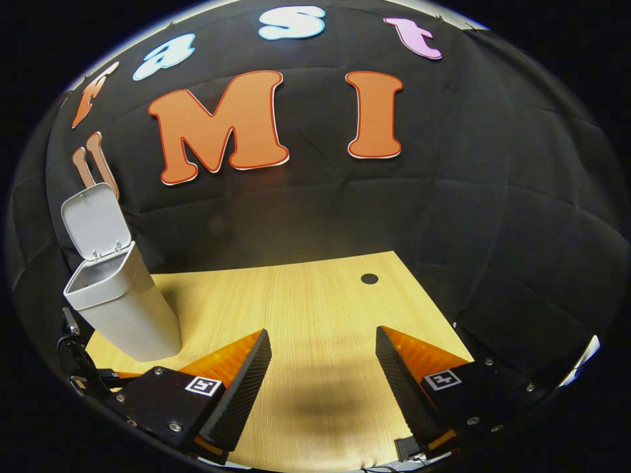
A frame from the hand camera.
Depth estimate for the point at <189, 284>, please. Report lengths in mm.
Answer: I'd estimate 692 millimetres.
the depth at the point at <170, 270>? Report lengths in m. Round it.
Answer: Close to 0.67 metres.
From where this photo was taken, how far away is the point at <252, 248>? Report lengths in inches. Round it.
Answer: I'd say 27 inches.
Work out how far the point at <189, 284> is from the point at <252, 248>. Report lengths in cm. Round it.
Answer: About 32 centimetres.
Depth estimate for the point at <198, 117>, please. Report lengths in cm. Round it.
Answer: 41 centimetres.
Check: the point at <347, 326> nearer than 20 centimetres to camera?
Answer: No.
